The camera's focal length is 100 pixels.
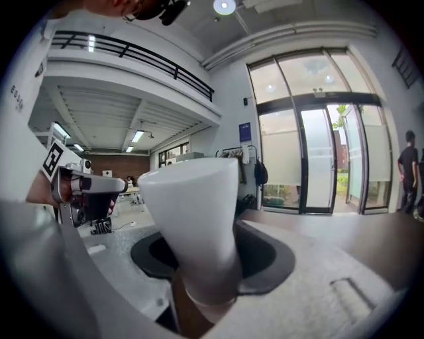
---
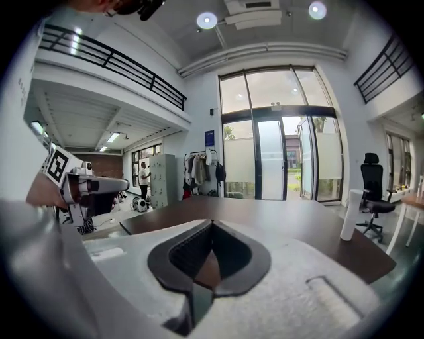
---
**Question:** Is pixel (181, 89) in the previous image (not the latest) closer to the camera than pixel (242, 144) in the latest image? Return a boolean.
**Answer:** true

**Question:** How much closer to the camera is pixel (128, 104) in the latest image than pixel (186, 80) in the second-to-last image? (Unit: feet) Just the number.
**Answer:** 2.0

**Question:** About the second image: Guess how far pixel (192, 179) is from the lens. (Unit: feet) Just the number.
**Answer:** 8.5

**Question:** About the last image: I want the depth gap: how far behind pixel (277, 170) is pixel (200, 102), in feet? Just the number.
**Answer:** 1.5

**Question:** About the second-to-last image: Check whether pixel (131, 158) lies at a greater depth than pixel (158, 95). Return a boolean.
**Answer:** true

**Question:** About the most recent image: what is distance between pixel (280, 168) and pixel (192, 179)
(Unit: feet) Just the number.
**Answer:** 7.6

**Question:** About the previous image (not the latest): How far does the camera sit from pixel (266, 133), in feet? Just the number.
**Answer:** 7.3

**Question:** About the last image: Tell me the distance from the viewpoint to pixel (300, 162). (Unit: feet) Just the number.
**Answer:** 8.0

